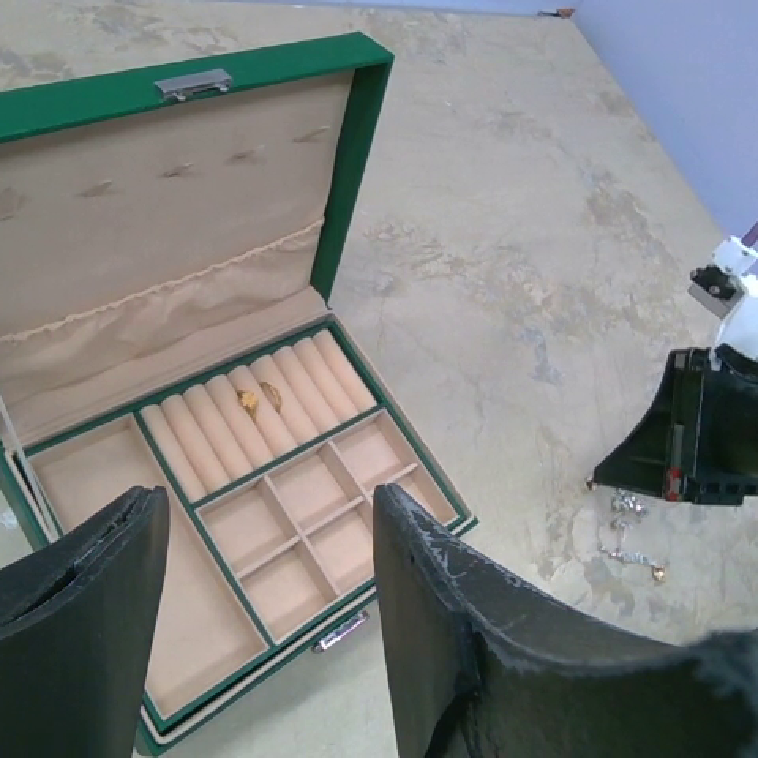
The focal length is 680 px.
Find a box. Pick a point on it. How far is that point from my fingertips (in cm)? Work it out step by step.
Where the fingertips would meet: pixel (268, 500), depth ≈ 14.8 cm
Box: pixel (128, 198), depth ≈ 30.9 cm
Forward = object depth − fingertip depth = 30.9 − 14.8 = 16.1 cm
Right of the fingertips ≈ -7.2 cm
Down from the fingertips ≈ -11.0 cm
Total distance = √(forward² + right² + down²) = √(16.1² + (-7.2)² + (-11.0)²) = 20.8 cm
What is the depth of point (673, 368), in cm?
44.7
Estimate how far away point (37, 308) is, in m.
0.32
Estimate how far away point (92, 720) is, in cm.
9.2
